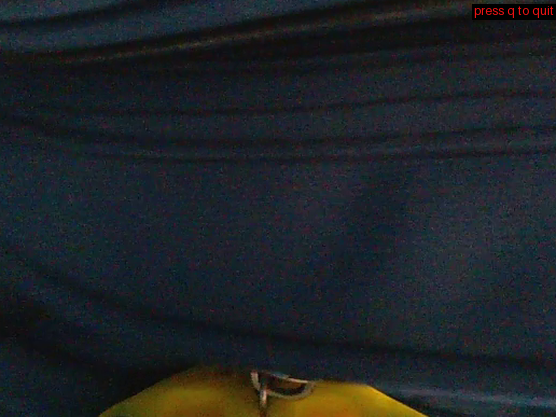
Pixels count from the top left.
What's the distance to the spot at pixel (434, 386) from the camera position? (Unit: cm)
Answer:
7
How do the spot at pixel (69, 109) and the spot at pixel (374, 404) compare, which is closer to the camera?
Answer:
spot at pixel (374, 404)
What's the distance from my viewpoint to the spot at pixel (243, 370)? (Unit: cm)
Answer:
8
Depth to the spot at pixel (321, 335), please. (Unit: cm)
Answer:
8
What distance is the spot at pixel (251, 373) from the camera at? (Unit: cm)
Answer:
8
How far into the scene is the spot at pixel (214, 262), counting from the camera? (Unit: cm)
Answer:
8
